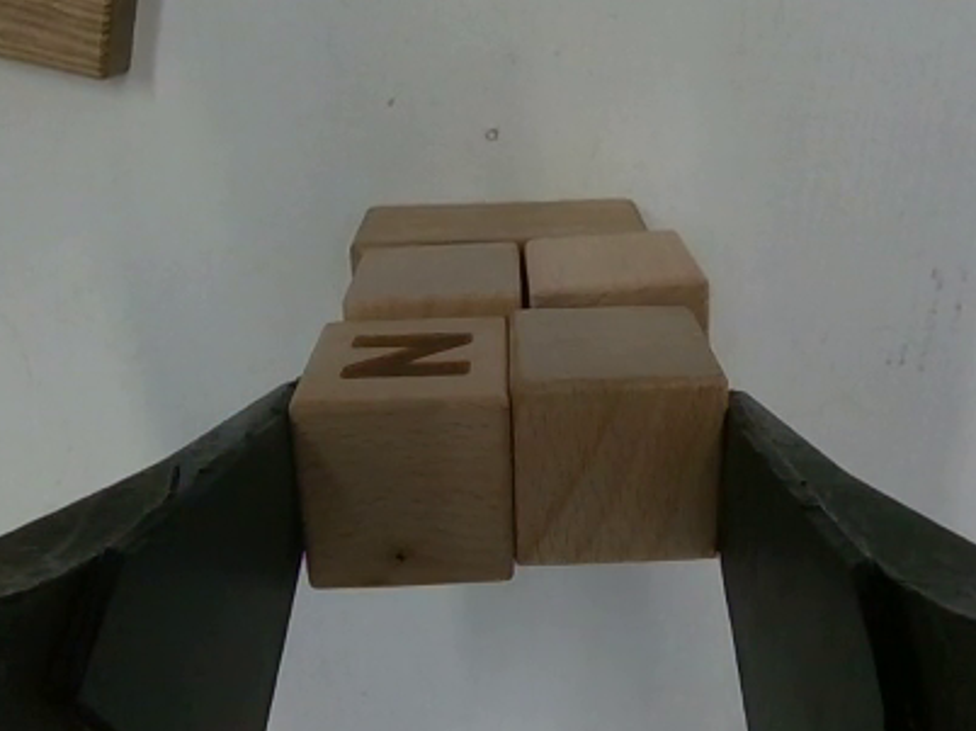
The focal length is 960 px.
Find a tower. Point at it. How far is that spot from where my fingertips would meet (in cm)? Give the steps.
Where the fingertips would meet: pixel (514, 407), depth ≈ 14.9 cm
Tower: pixel (530, 270), depth ≈ 16.9 cm
Forward = object depth - fingertip depth = 16.9 - 14.9 = 2.0 cm
Right of the fingertips ≈ 0.2 cm
Down from the fingertips ≈ -2.2 cm
Straight-line distance = √(forward² + right² + down²) = √(2.0² + 0.2² + (-2.2)²) = 3.0 cm
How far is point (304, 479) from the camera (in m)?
0.131
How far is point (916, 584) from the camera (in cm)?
7.4
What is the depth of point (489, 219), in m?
0.202
